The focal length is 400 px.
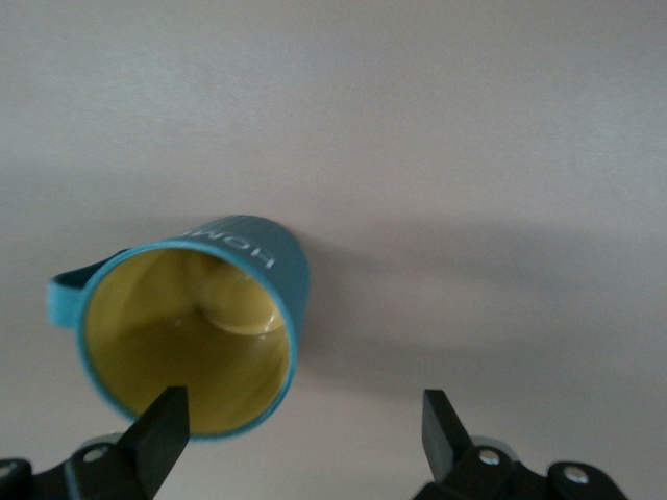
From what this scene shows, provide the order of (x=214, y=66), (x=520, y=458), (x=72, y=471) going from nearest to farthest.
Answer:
(x=72, y=471), (x=214, y=66), (x=520, y=458)

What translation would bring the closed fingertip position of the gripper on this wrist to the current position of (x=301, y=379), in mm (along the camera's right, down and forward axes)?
(-11, 21, 89)

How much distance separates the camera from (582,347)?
0.245m

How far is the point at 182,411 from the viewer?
0.146m

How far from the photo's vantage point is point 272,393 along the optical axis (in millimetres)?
169

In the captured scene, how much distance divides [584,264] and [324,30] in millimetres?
197

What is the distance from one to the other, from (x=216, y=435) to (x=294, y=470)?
0.130 metres

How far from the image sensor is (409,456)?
0.862ft

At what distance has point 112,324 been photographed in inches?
6.51

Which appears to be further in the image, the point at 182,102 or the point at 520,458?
the point at 520,458

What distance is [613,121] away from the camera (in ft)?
0.714

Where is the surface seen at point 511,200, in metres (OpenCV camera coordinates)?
(0.099, -0.029, 0.227)

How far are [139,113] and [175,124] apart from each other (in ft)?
0.069

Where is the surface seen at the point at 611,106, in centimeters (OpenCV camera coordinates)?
(14.9, -7.8, 21.6)

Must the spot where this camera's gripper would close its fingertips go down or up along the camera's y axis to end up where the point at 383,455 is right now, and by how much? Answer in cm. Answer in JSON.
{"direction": "down", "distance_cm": 7.4}

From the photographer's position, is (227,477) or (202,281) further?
(227,477)

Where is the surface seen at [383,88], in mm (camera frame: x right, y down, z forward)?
(25, -88, 216)

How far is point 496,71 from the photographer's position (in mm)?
213

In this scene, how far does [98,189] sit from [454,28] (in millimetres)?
216

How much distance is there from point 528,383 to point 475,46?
0.201 meters

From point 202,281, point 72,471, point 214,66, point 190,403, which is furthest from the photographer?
point 202,281

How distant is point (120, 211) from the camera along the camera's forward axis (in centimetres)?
23.3

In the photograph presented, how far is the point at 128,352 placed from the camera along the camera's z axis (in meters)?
0.174

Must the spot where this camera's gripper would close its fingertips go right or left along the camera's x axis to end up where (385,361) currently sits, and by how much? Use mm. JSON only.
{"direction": "right", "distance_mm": 41}

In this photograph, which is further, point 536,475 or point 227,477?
point 227,477

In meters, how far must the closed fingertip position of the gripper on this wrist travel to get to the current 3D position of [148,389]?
0.071

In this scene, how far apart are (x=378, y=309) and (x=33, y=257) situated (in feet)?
0.687
